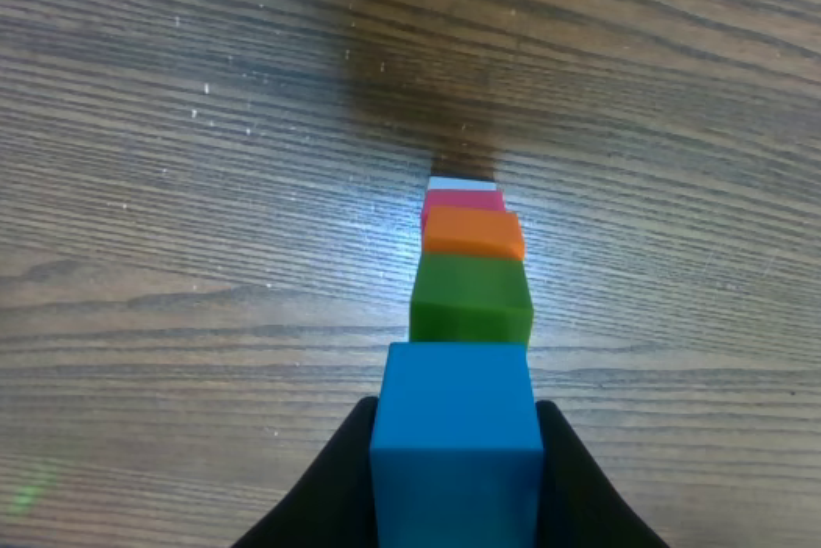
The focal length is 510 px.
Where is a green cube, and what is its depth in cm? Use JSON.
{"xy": [472, 300], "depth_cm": 11.2}
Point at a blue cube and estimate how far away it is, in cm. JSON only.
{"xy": [458, 441], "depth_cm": 7.8}
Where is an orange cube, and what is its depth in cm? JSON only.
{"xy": [478, 233], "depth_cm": 13.4}
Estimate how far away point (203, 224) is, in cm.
21.0
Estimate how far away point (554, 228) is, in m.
0.208
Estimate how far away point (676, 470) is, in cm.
26.0
